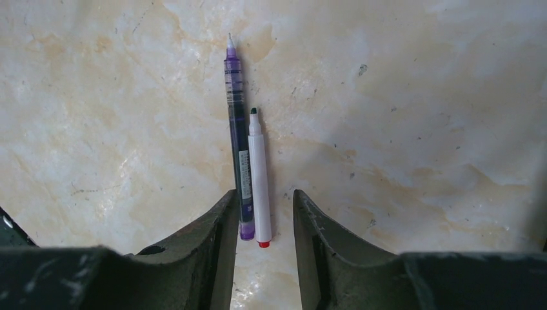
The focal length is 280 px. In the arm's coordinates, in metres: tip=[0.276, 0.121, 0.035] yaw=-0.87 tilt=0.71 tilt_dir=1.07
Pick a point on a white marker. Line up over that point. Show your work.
White marker: pixel (257, 153)
Where the gripper would land: (278, 183)
Gap right in the image ≈ -0.010 m
Gap up in the image ≈ 0.019 m
Image right, in the arm's axes = (cos(yaw), sin(yaw)) = (cos(-0.87), sin(-0.87)) = (0.645, -0.764)
Image up, in the arm's axes = (-sin(yaw), cos(yaw)) = (0.764, 0.645)
Move = gap right · image right + gap up · image up = -0.010 · (0.645, -0.764) + 0.019 · (0.764, 0.645) = (0.008, 0.020) m
Goal = tip + move = (0.276, 0.121) + (0.008, 0.020) = (0.284, 0.141) m
Length of the move = √(0.008² + 0.020²) = 0.022 m
Already lined up (within 0.02 m)? 0.022 ≥ 0.02, so no
